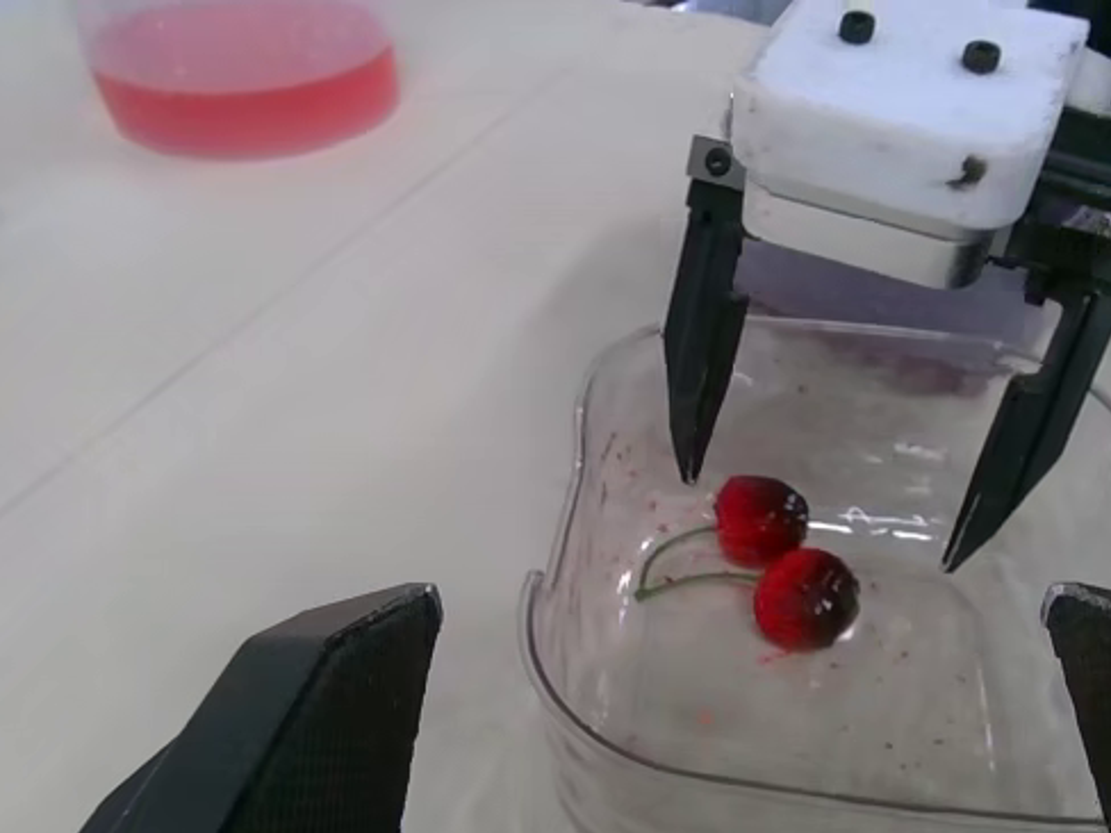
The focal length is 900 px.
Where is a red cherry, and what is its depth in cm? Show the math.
Location: (804, 601)
Edges: (767, 637), (843, 562)
Size in the image = sqrt((843 - 767)^2 + (637 - 562)^2) = 107 px
Real size: about 3.2 cm
Depth = focal length * real size / size in the image = 900 * 3.2 / 107 = 26.9 cm
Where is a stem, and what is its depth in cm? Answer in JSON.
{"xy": [697, 579], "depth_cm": 29.0}
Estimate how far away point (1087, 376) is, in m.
0.19
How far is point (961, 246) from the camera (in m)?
0.13
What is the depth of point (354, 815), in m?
0.07
